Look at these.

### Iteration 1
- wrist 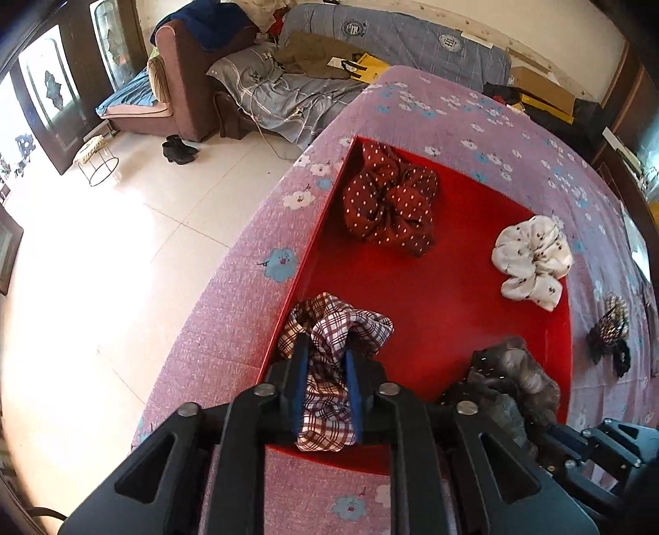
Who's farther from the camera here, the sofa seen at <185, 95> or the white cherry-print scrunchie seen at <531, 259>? The sofa.

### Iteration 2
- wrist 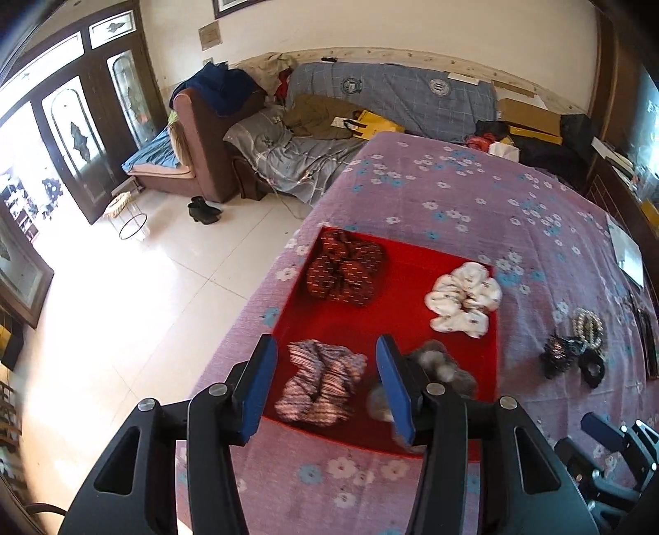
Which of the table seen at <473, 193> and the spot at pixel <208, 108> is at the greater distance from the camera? The spot at pixel <208, 108>.
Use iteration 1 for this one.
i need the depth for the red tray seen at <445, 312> 6.7 inches.
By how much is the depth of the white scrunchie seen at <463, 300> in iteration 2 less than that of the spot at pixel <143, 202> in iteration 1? 36.6 inches.

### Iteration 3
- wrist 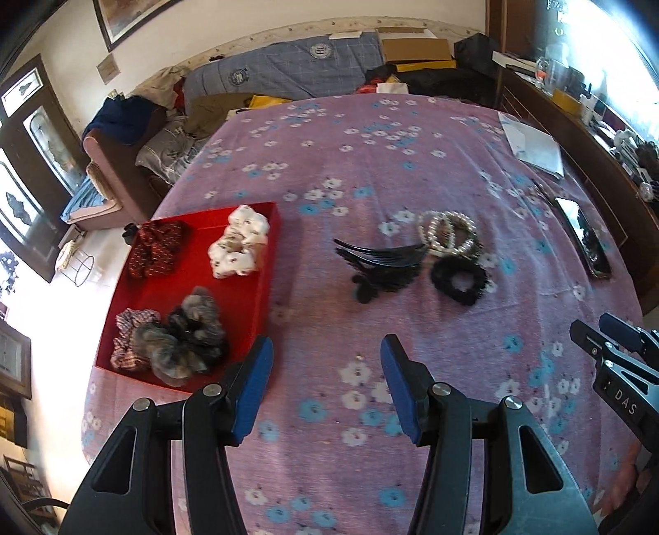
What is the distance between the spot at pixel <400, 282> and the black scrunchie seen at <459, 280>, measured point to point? 2.8 inches.

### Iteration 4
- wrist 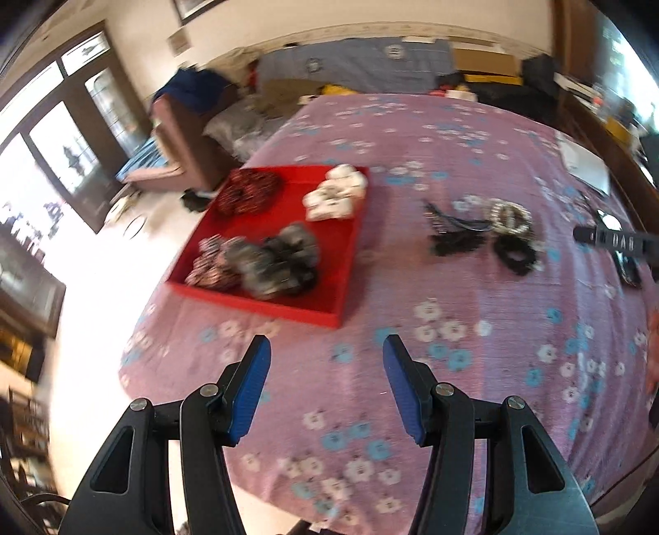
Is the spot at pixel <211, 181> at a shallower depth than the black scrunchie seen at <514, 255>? No.
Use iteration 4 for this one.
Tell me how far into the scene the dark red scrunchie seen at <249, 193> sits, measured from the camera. 14.1 inches.
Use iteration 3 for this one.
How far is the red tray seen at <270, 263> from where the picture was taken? 10.8 inches.
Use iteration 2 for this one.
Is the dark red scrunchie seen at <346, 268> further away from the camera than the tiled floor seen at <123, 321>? No.
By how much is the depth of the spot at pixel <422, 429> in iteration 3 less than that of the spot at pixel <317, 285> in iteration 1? 4.2 inches.
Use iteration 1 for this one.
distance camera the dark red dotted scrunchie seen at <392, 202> 7.0 inches.
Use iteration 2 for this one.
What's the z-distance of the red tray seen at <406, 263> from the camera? 12.5 inches.
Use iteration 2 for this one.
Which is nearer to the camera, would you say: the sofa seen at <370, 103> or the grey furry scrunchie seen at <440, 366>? The grey furry scrunchie.
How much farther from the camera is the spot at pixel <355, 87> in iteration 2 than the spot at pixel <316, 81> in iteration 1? 11.1 inches.
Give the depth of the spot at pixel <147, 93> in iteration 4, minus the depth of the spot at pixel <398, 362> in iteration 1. 72.9 inches.
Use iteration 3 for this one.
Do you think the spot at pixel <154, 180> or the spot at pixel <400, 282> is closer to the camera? The spot at pixel <400, 282>.
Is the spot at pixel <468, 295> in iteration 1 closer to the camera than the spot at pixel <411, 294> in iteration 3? Yes.
